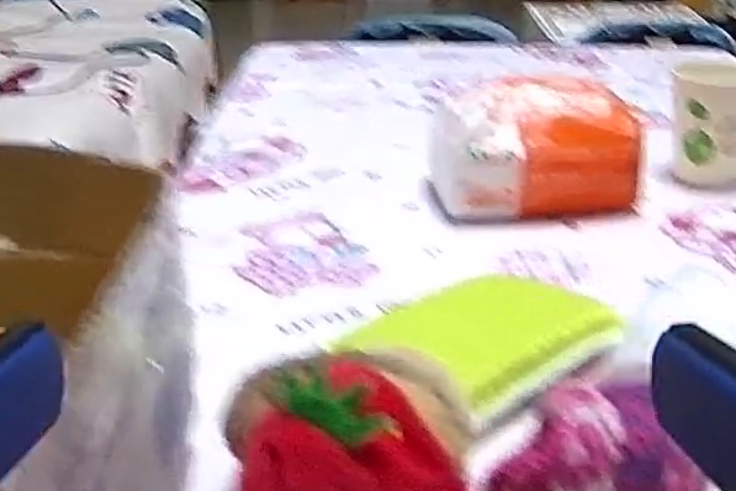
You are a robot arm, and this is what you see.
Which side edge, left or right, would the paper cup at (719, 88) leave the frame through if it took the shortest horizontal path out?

right

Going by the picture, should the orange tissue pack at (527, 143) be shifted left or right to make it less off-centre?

left

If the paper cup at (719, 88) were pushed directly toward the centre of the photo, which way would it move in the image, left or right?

left

